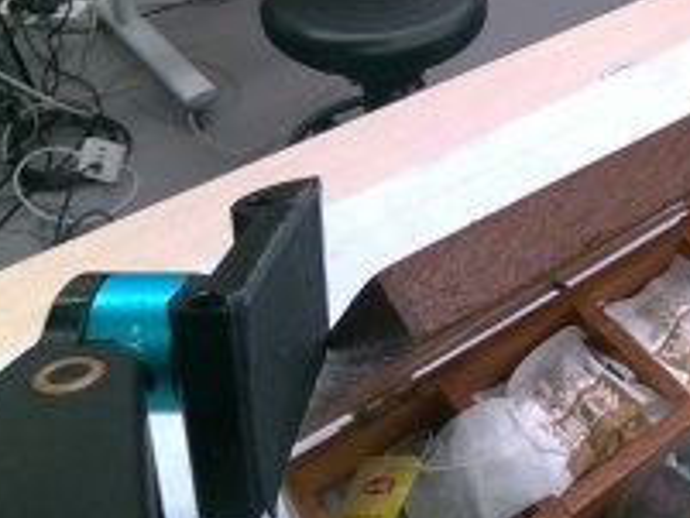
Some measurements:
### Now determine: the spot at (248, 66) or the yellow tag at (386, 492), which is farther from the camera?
spot at (248, 66)

